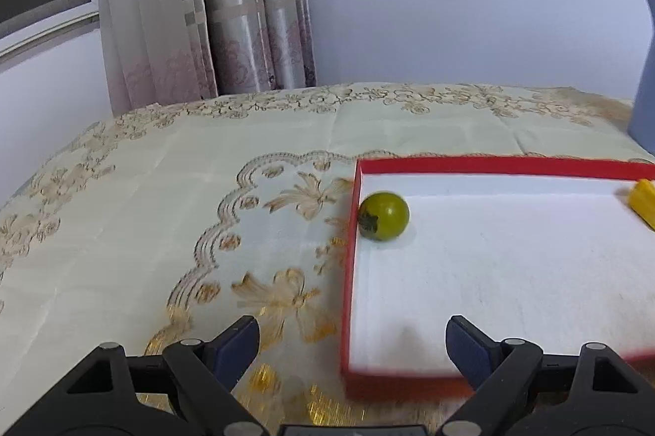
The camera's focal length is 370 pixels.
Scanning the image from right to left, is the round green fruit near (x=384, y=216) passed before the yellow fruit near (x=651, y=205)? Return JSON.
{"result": "no"}
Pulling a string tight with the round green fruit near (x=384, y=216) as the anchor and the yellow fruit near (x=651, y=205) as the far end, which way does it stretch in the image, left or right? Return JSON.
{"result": "right"}
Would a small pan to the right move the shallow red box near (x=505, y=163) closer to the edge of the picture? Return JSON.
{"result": "no"}
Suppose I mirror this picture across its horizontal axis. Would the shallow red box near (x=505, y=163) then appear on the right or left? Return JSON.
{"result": "right"}
